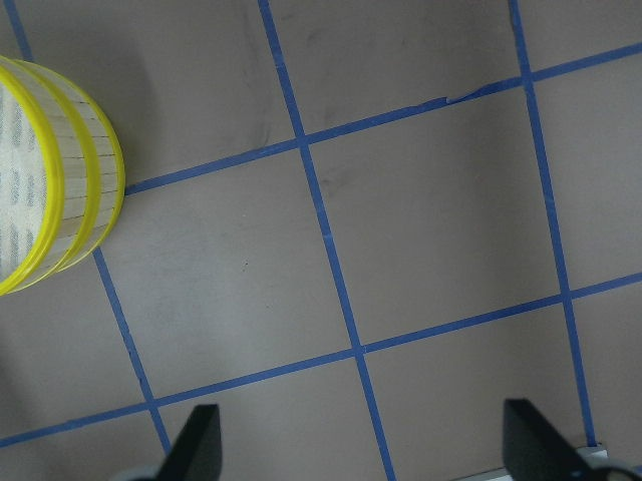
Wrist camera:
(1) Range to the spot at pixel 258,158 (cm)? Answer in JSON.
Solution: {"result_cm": 48}
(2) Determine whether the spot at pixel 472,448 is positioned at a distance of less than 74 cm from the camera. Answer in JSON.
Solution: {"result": true}
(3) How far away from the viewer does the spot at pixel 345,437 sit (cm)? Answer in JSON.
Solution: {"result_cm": 54}
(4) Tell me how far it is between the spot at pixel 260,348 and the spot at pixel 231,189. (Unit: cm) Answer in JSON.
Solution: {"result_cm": 18}
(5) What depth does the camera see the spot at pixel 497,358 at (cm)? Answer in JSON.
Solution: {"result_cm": 52}
